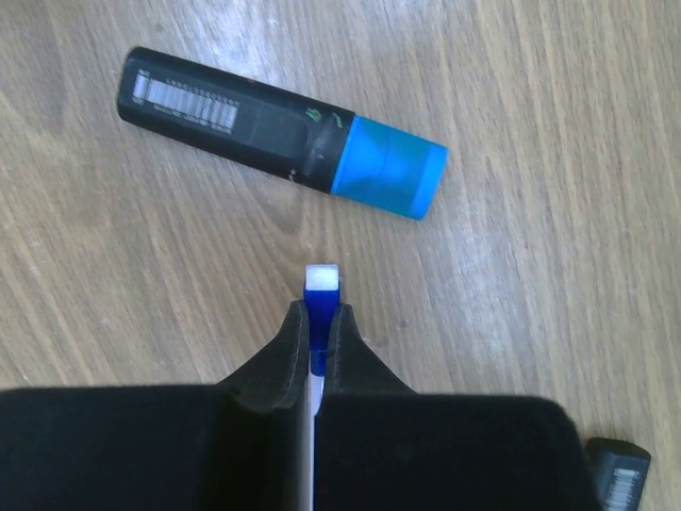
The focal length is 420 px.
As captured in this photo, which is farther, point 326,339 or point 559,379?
point 559,379

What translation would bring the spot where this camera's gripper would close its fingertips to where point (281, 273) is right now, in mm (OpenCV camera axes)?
(-17, -14, 5)

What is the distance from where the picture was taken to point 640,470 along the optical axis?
163mm

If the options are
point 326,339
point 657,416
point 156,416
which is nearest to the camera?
point 156,416

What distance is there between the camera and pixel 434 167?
5.21 inches

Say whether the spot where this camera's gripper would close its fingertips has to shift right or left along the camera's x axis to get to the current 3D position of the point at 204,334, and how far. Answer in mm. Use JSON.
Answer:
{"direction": "left", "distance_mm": 46}

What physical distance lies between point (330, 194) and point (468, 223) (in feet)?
0.173

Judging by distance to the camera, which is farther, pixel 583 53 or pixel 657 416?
pixel 657 416

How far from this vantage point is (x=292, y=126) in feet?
0.422

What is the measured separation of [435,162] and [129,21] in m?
0.110

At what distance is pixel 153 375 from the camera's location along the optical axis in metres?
0.161

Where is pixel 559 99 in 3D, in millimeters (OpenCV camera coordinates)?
(76, -56, 145)

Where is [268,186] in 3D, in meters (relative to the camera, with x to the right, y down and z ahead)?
(-0.026, -0.026, 0.148)

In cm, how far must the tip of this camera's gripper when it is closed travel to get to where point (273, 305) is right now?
2.1

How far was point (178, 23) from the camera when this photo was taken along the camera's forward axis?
13.6 centimetres

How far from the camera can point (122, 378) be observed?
0.161 meters

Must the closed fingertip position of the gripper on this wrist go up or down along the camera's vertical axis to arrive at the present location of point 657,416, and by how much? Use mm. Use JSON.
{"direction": "down", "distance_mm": 47}

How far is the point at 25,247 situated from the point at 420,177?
143 millimetres

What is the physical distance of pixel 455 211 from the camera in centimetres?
15.2

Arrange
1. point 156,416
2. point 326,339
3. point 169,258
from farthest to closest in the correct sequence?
point 169,258 → point 326,339 → point 156,416

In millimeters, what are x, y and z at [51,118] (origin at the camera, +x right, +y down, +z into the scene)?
(-100, -48, 141)

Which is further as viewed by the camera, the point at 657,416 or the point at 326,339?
the point at 657,416

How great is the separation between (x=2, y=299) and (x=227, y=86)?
11.6cm

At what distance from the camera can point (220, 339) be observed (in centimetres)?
15.9

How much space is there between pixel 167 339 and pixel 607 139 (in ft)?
0.584

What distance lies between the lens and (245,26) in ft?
0.449

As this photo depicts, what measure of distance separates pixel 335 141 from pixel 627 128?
106mm
